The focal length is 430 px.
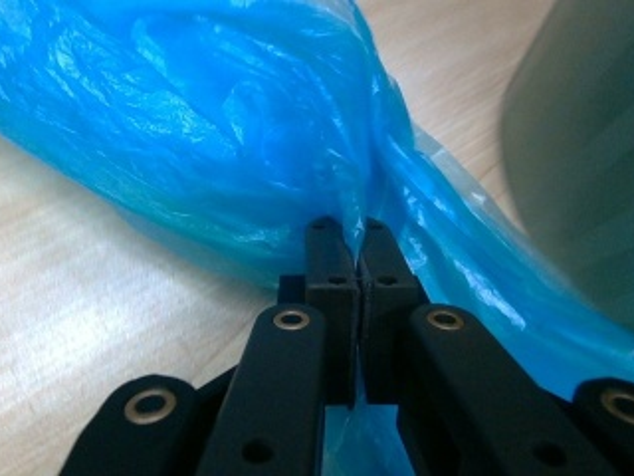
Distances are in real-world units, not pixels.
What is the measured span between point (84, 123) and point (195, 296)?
0.053 metres

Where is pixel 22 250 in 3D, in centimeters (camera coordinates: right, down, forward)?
(-8.1, 0.4, 11.6)

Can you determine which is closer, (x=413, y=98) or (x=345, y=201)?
(x=345, y=201)

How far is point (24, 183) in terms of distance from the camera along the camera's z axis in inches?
4.83

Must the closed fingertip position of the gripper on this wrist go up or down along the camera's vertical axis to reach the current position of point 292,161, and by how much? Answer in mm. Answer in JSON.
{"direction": "up", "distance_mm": 27}

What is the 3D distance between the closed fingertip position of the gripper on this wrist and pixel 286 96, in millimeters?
49

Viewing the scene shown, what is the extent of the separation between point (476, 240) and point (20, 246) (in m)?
0.122

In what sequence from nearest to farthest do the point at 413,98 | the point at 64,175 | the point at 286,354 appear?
the point at 286,354 → the point at 64,175 → the point at 413,98

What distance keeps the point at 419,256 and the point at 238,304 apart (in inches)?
1.90

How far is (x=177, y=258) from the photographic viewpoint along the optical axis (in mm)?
119

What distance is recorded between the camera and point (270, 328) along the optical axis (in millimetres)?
70

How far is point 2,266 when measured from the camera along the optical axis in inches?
4.48

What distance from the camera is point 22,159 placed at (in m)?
0.125

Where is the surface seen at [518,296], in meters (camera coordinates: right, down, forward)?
(0.047, 0.014, 0.103)

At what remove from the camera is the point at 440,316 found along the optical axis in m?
0.074

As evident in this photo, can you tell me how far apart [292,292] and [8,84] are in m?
0.092

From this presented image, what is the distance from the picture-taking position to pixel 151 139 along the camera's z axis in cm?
10.8

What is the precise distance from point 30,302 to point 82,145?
0.044 meters

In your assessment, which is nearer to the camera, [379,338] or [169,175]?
[379,338]

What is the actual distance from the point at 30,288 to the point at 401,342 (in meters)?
0.099

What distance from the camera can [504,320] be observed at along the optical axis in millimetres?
100

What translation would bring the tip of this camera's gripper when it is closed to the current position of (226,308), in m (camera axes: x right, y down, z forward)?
(-0.030, 0.011, 0.002)

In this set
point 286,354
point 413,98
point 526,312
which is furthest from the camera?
point 413,98

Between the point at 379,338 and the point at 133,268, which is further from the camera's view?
the point at 133,268

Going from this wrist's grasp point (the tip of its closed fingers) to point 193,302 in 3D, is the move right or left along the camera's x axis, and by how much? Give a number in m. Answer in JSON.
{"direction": "left", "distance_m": 0.039}

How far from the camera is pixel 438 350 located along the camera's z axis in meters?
0.065

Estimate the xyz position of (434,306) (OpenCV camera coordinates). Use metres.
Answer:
(0.021, 0.012, 0.076)
